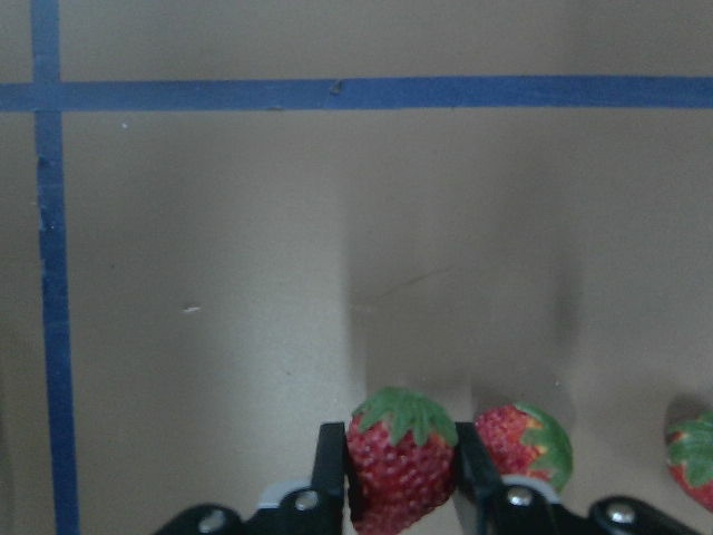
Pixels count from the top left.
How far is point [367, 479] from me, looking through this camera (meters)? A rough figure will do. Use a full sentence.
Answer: The range from the camera to point [367, 479] is 0.14 meters.
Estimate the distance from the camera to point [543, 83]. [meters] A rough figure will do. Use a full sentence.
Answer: The range from the camera to point [543, 83] is 0.17 meters.
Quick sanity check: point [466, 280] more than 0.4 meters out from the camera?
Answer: no
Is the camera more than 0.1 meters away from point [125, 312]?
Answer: yes
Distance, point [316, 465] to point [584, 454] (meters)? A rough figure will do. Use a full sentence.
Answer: The actual distance between point [316, 465] and point [584, 454] is close to 0.10 meters.
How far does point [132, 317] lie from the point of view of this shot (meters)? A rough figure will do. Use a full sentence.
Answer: From the lens, point [132, 317] is about 0.18 meters away.
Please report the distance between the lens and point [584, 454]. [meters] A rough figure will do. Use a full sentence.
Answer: The camera's distance to point [584, 454] comes out to 0.18 meters.
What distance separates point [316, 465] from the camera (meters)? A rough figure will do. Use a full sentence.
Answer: The camera sees point [316, 465] at a depth of 0.13 meters.
